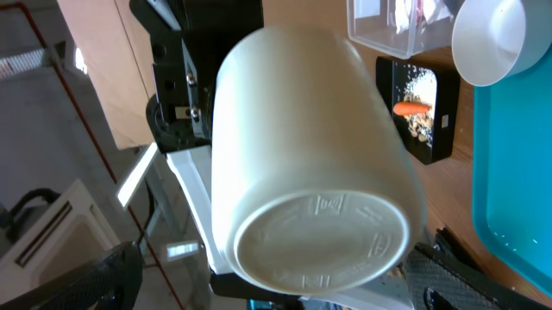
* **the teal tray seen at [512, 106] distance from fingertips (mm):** 434
